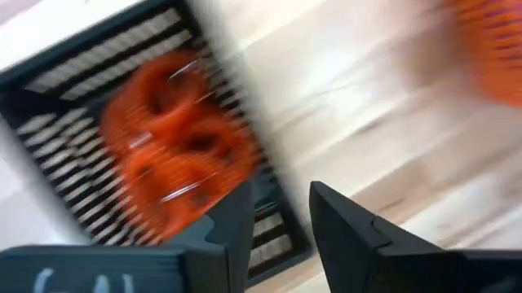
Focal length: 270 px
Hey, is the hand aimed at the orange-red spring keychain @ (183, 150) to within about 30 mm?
no
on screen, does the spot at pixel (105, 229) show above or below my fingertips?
below
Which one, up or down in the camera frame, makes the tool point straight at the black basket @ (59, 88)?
up
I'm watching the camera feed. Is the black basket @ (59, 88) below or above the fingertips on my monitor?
above
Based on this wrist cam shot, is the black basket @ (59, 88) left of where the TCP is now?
yes
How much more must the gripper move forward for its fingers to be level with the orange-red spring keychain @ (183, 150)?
52 mm
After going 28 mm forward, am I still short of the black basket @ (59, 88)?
yes
